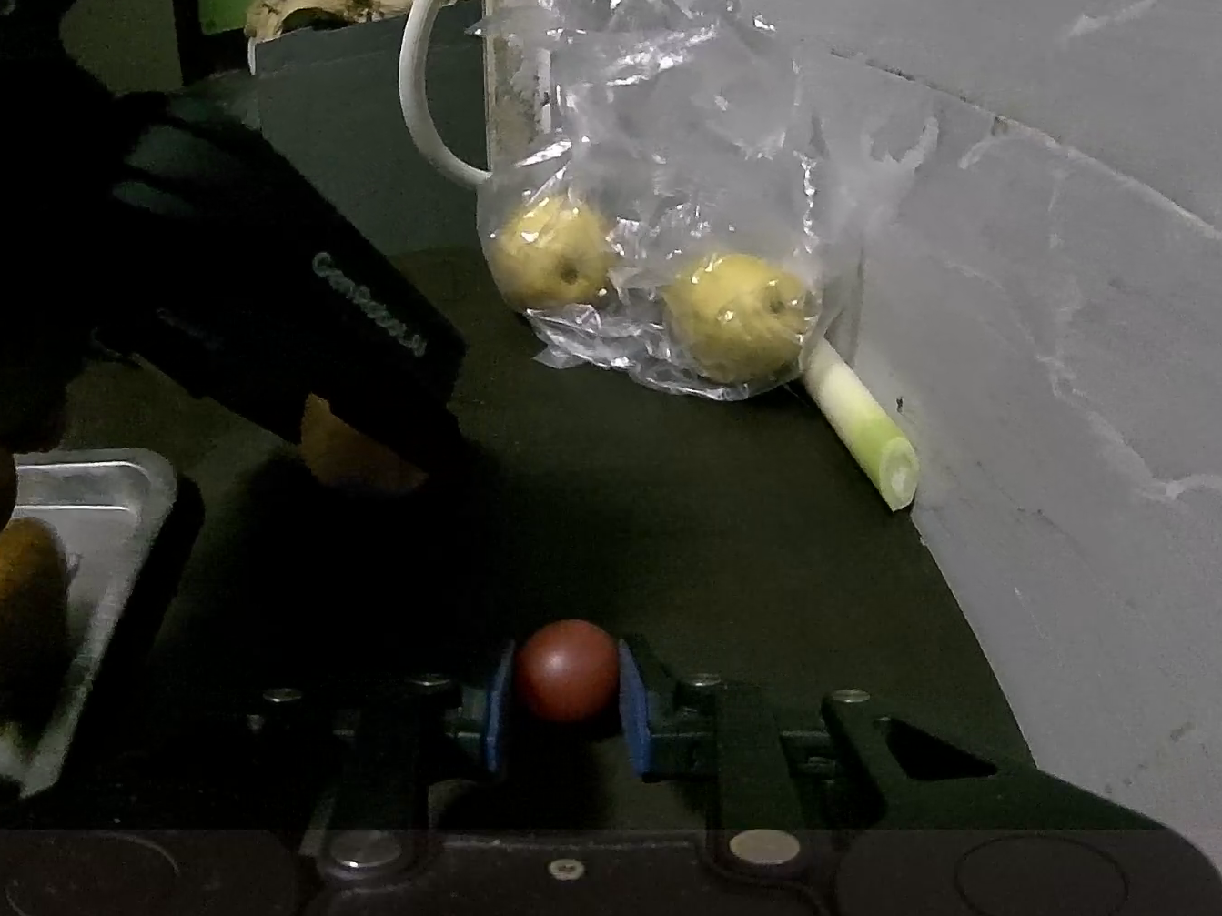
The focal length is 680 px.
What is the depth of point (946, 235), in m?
0.190
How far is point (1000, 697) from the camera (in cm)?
17.1
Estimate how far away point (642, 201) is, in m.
0.256
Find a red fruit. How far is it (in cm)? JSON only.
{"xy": [566, 672], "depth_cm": 13.9}
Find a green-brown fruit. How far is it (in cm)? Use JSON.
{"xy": [5, 627], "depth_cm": 13.7}
